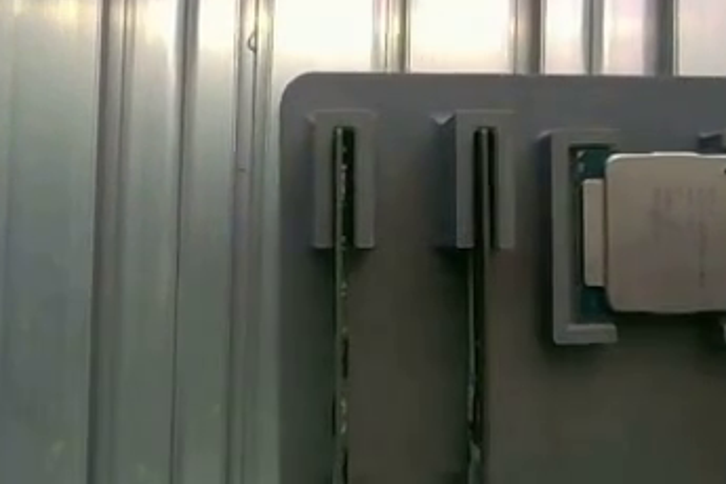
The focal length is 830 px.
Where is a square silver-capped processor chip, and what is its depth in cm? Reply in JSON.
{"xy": [672, 203], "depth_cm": 22.1}
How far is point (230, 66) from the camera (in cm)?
24.1
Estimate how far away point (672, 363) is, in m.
0.233
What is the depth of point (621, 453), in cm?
23.3
